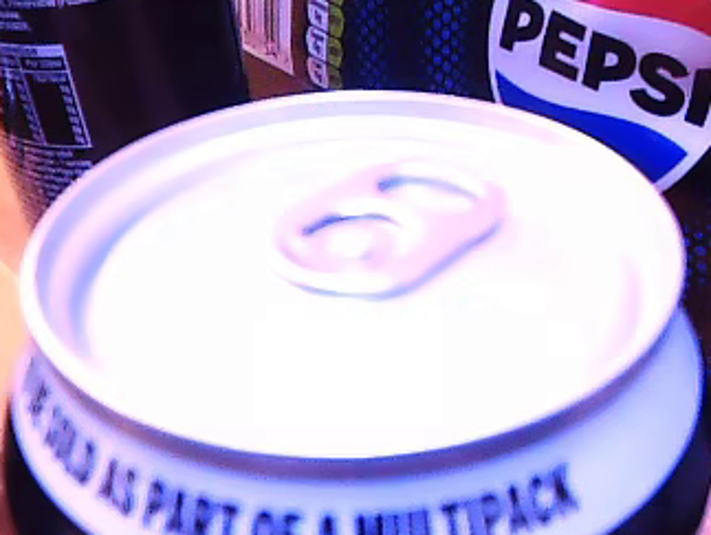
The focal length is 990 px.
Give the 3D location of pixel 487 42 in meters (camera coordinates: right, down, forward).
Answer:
(0.029, -0.048, 0.222)

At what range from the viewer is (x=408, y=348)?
7.6cm

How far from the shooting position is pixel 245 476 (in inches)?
2.70

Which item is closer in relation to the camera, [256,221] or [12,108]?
[256,221]

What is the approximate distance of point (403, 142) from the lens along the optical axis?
4.00 inches

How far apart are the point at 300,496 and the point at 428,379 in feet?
0.04

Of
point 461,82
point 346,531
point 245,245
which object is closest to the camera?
point 346,531

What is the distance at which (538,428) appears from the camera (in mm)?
69

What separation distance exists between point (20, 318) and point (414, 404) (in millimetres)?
220

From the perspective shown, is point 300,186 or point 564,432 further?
point 300,186

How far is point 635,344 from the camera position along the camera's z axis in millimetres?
73

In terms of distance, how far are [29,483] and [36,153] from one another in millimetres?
171

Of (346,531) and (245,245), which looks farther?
(245,245)

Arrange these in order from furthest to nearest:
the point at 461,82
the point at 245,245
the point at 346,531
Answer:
the point at 461,82, the point at 245,245, the point at 346,531

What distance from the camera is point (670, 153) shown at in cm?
19.2

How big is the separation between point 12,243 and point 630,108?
0.616ft

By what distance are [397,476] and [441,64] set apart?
180mm

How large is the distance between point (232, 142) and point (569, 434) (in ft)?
0.16

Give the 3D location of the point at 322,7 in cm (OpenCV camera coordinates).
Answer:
(-0.9, -6.6, 26.5)

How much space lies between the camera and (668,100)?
0.19m

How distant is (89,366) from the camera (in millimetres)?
76

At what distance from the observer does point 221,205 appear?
96 mm

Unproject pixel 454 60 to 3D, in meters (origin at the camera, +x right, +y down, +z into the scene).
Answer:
(0.022, -0.046, 0.231)
